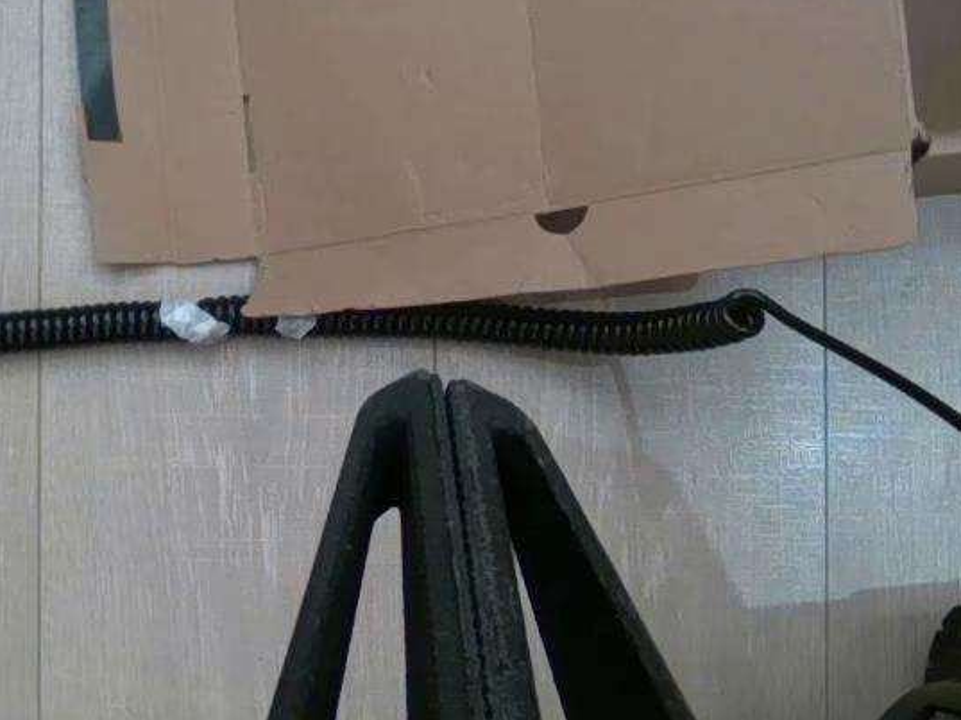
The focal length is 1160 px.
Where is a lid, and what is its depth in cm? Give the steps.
Position in the image: (555, 22)
Edge pixels: (79, 60), (909, 60)
Apparent size = 909 - 79 = 830 px
Physical size ≈ 39.0 cm
Distance = focal length · physical size / apparent size = 1160 · 39.0 / 830 = 54.5 cm
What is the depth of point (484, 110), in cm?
54.7
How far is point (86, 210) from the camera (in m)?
0.594
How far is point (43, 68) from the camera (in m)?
0.593
